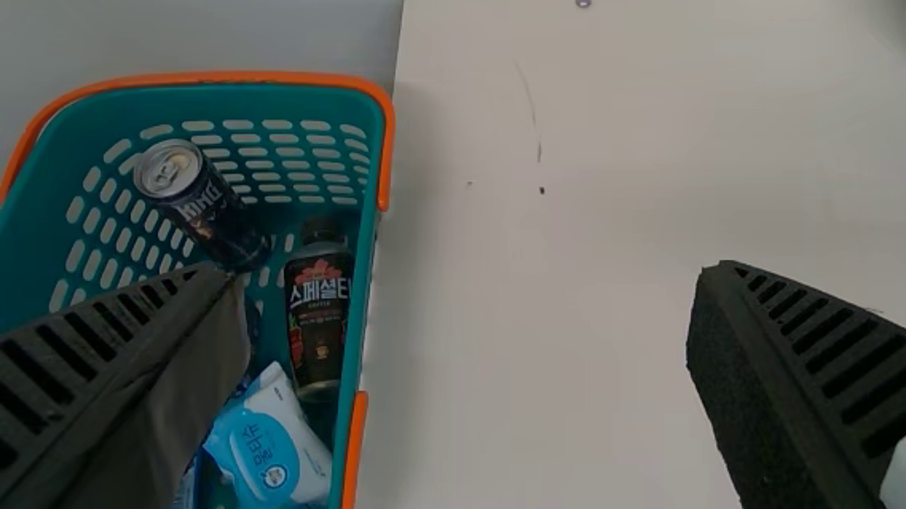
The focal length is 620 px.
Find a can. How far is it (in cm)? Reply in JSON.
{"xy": [204, 206], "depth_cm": 50.6}
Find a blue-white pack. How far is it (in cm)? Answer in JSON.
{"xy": [276, 463], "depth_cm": 48.2}
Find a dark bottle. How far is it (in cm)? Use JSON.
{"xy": [319, 307], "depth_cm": 52.6}
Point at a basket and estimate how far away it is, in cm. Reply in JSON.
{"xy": [343, 401], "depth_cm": 36.1}
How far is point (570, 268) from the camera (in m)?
0.468
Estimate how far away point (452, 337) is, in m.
0.444
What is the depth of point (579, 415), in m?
0.421
